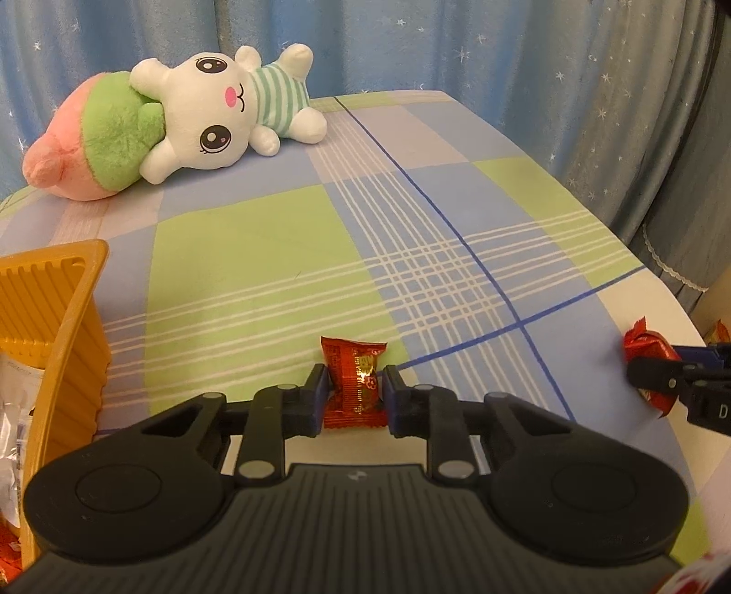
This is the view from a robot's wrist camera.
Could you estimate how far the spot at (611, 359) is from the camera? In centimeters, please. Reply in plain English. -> The spot at (611, 359) sits 16.7 cm from the camera.
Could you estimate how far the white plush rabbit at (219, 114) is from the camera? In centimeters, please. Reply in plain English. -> The white plush rabbit at (219, 114) sits 25.3 cm from the camera.
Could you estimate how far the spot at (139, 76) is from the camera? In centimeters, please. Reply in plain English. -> The spot at (139, 76) sits 22.0 cm from the camera.
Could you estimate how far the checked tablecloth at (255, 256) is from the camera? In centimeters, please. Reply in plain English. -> The checked tablecloth at (255, 256) sits 22.2 cm from the camera.
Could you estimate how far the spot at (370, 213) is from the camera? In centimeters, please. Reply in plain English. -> The spot at (370, 213) sits 24.8 cm from the camera.
